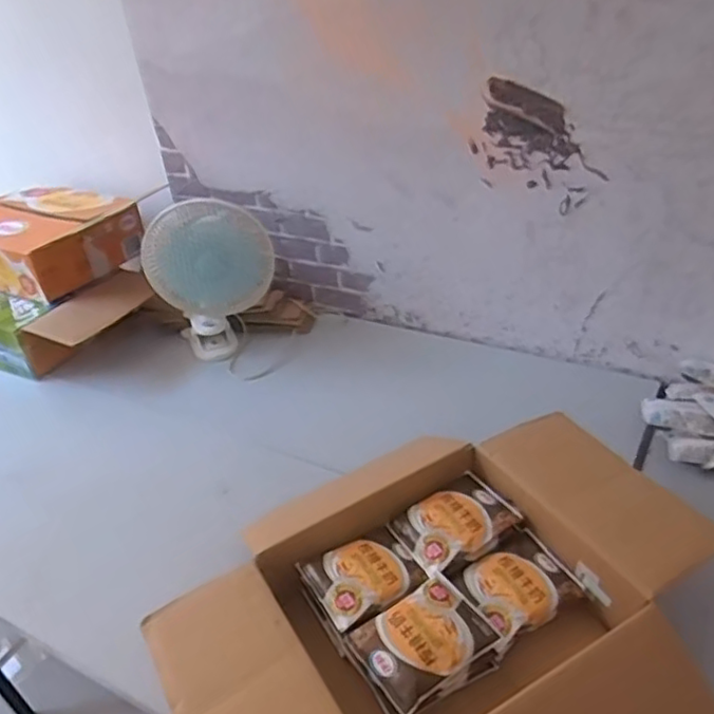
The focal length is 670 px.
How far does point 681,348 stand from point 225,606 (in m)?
0.77

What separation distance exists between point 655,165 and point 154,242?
76.4 centimetres

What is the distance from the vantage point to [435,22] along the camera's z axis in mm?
978

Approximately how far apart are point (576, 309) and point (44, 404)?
922 mm

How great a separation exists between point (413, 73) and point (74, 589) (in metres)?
0.87

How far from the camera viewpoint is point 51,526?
948 millimetres

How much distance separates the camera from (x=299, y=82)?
112.7 centimetres

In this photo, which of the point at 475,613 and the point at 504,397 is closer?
the point at 475,613

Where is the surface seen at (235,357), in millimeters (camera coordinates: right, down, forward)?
(-228, 2, 1246)

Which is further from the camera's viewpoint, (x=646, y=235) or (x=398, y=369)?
(x=398, y=369)

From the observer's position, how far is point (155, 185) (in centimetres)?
136.6

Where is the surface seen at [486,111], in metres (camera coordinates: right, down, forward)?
(0.189, -0.358, 1.013)

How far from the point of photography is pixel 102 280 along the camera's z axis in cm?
133.6

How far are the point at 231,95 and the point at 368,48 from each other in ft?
0.93

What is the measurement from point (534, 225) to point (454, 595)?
0.60 m

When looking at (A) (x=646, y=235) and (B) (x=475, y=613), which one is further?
(A) (x=646, y=235)

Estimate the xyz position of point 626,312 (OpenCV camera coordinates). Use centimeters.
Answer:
(41.9, -6.8, 106.5)

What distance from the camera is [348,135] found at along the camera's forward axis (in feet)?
3.73

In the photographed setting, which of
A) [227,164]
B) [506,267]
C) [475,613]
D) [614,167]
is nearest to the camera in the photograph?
[475,613]

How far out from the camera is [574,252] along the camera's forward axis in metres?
1.06

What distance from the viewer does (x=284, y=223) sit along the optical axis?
129.5 cm

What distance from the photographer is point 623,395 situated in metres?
1.13

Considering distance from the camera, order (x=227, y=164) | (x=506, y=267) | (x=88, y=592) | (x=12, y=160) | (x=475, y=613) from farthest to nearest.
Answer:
(x=12, y=160), (x=227, y=164), (x=506, y=267), (x=88, y=592), (x=475, y=613)
